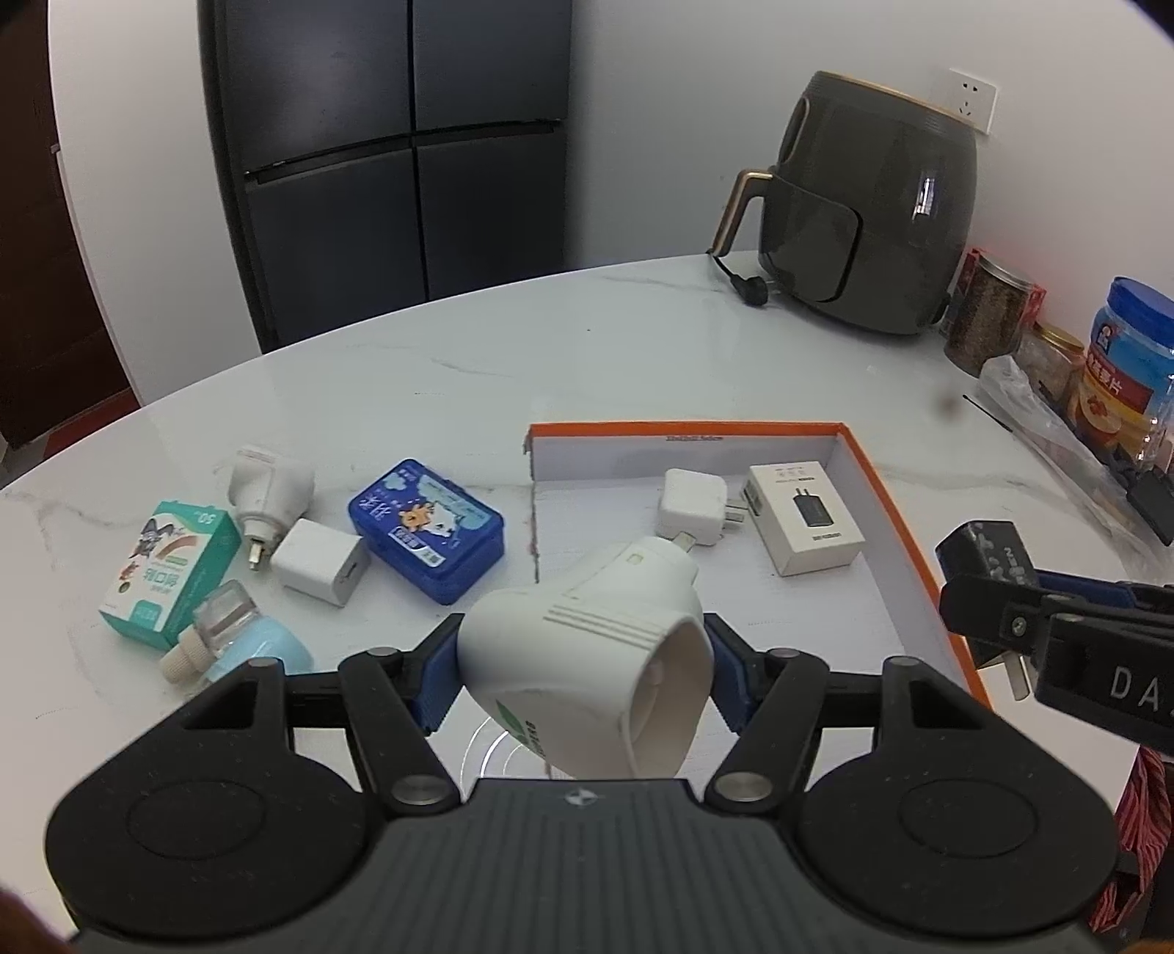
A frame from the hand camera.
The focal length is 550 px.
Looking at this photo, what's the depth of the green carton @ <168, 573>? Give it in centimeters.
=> approx. 26.9 cm
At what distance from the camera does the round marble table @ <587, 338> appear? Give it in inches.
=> approx. 20.5 in
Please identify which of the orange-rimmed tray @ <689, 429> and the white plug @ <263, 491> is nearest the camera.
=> the white plug
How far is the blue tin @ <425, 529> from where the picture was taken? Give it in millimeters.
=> approx. 307 mm
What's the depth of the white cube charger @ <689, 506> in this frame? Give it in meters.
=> approx. 0.330 m
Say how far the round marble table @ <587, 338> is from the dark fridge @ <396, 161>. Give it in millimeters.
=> approx. 904 mm
